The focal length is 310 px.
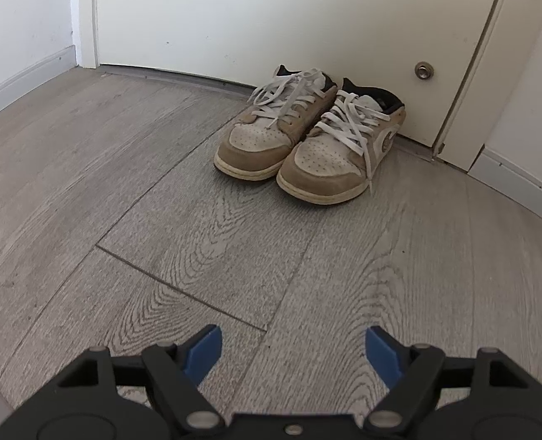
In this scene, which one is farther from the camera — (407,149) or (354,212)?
(407,149)

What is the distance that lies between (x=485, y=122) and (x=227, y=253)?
42.8 cm

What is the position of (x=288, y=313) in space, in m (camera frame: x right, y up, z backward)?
(0.014, -0.079, -0.259)

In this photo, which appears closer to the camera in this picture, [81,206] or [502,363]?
[502,363]

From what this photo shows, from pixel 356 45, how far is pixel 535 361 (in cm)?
49.0

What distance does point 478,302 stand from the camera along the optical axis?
0.916ft

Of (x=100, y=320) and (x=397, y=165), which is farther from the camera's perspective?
(x=397, y=165)

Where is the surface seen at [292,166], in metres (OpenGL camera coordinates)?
(0.022, 0.057, -0.329)

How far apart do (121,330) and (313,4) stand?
49.3 centimetres

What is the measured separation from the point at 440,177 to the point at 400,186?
0.095 m

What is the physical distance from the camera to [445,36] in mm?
348

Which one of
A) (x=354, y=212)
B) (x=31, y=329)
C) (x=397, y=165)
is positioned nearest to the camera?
(x=31, y=329)

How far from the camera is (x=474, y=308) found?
274mm

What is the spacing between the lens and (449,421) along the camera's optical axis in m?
0.048

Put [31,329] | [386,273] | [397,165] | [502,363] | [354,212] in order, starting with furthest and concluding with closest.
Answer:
[397,165] > [354,212] > [386,273] > [31,329] > [502,363]

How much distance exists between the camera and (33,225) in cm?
29.3

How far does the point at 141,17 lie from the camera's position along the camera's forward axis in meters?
0.520

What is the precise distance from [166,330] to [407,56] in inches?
18.45

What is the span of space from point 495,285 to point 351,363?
0.703 ft

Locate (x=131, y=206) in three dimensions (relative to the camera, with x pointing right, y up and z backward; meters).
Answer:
(-0.156, 0.018, -0.330)

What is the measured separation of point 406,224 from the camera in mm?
347

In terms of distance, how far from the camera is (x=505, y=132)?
38.7cm

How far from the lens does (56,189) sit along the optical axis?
33.6 centimetres
